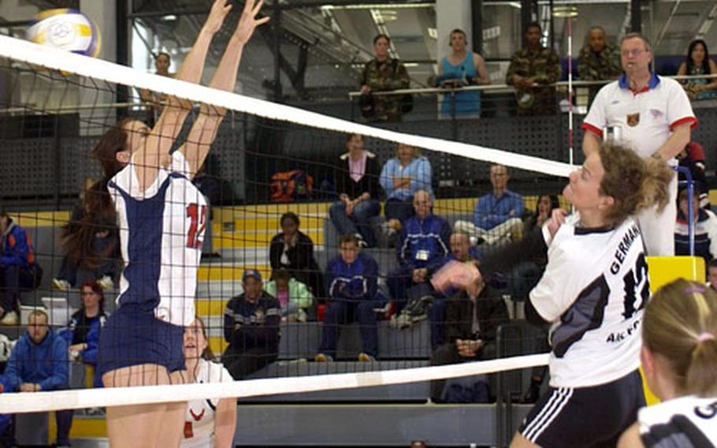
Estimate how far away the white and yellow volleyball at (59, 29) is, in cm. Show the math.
Edges: (27, 30), (99, 48)
True size: about 39.6 cm
Apparent size = sqrt((99 - 27)^2 + (48 - 30)^2) = 74 px
Focal length: about 1110 px
Depth = focal length * true size / apparent size = 1110 * 39.6 / 74 = 594.0 cm
